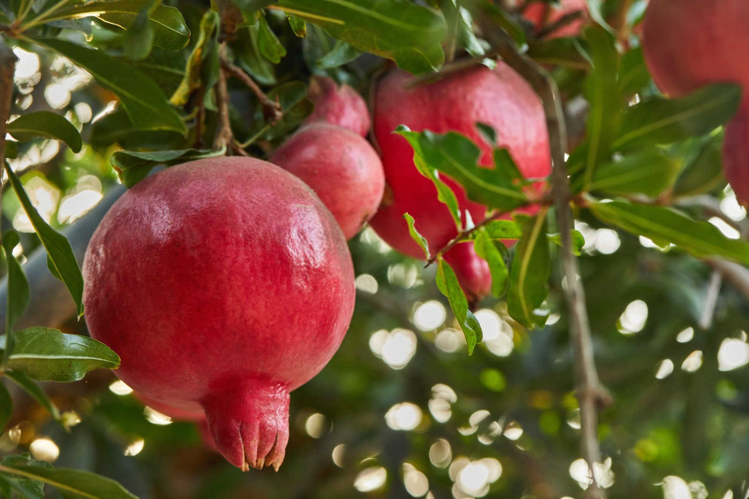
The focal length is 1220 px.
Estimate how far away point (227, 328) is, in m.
0.388
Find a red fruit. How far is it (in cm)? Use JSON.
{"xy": [220, 295], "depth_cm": 38.8}
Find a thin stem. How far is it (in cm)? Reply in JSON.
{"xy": [264, 99], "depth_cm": 47.7}
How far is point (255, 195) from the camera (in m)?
0.404
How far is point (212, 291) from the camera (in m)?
0.388
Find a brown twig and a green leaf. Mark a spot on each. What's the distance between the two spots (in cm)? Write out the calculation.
Brown twig: at (223, 108), depth ≈ 46.3 cm
Green leaf: at (601, 98), depth ≈ 40.1 cm
Difference in the image plane ≈ 13.2 cm
Depth difference = 46.3 − 40.1 = 6.2 cm
Total distance = √(difference in the image plane² + depth difference²) = √(13.2² + 6.2²) = 14.6 cm
